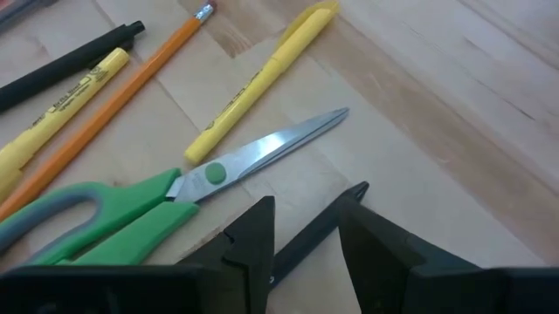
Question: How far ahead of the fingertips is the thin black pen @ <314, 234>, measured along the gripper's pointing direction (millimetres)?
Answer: around 18 millimetres

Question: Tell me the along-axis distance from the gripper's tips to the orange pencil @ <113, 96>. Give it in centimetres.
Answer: around 6.6 centimetres

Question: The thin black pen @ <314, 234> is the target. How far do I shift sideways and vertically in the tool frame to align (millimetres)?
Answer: right by 6 millimetres / down by 25 millimetres

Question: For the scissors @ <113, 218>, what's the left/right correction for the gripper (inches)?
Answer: left by 3.4 inches

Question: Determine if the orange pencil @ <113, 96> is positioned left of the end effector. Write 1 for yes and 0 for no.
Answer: 1

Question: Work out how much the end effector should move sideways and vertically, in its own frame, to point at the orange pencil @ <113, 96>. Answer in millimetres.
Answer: left by 104 millimetres / up by 33 millimetres

